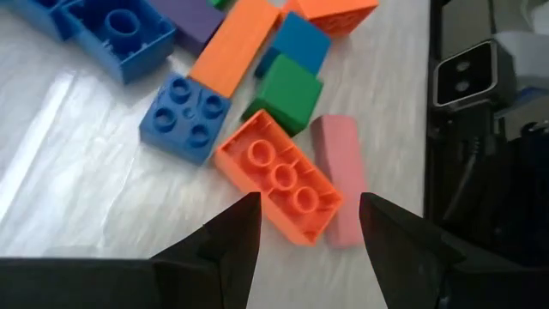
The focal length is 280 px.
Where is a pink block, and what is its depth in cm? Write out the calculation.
Location: (334, 130)
Endpoints: (333, 115), (351, 246)
Size in the image = √((351 − 333)² + (246 − 115)²) = 132 px
Actual size ≈ 7.6 cm
Distance from the camera = focal length × actual size ÷ size in the image = 280 × 7.6 ÷ 132 = 16.1 cm
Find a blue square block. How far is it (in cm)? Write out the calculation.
Location: (182, 123)
Endpoints: (169, 151), (198, 84)
Size in the image = √((198 − 169)² + (151 − 84)²) = 73 px
Actual size ≈ 3.5 cm
Distance from the camera = focal length × actual size ÷ size in the image = 280 × 3.5 ÷ 73 = 13.4 cm
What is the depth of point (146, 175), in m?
0.132
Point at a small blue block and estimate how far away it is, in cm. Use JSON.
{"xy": [124, 33], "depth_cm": 12.8}
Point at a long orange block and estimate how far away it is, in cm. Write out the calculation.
Location: (226, 58)
Endpoints: (217, 32), (254, 54)
Size in the image = √((254 − 217)² + (54 − 32)²) = 43 px
Actual size ≈ 2.3 cm
Distance from the camera = focal length × actual size ÷ size in the image = 280 × 2.3 ÷ 43 = 15.0 cm
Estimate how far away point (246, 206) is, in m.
0.089
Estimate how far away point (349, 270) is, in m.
0.166
